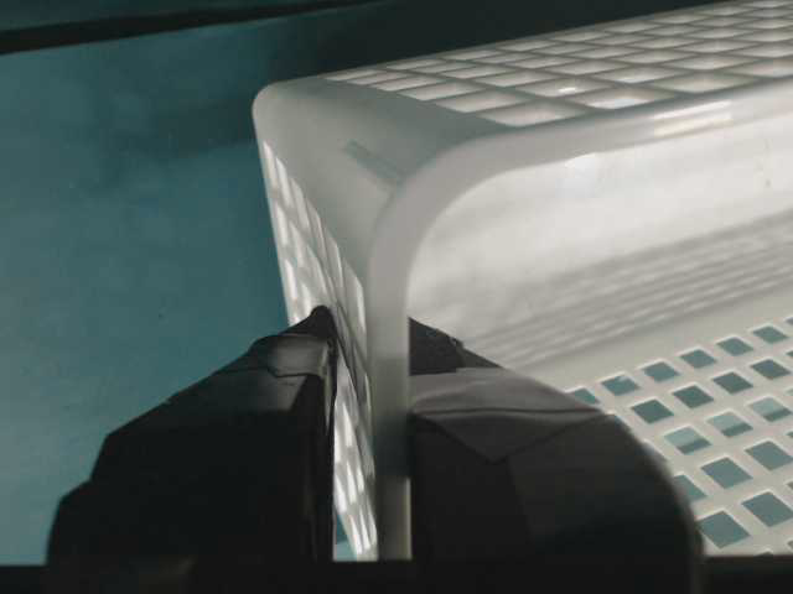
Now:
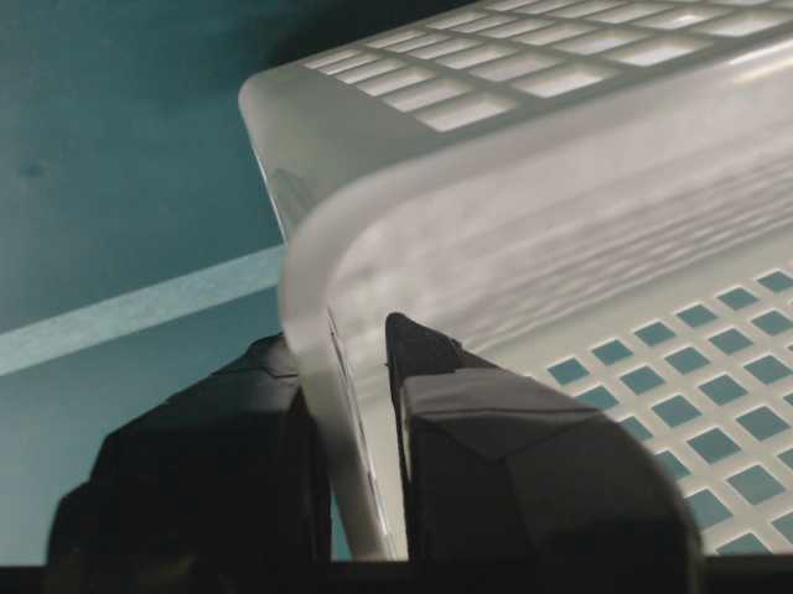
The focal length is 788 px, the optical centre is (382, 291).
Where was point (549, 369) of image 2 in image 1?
out of view
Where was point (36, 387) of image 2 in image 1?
out of view
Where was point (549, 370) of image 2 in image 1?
out of view
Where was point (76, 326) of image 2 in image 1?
out of view
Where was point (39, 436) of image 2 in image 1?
out of view
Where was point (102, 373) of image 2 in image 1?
out of view
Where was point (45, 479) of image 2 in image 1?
out of view
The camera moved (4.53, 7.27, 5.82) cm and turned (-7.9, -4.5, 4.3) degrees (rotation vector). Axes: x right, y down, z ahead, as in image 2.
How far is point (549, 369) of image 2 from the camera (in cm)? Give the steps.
Match in image 1: out of view, so can't triangulate
Estimated depth ≈ 25.1 cm
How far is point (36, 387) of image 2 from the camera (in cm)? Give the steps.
Match in image 1: out of view, so can't triangulate
Estimated depth ≈ 22.1 cm
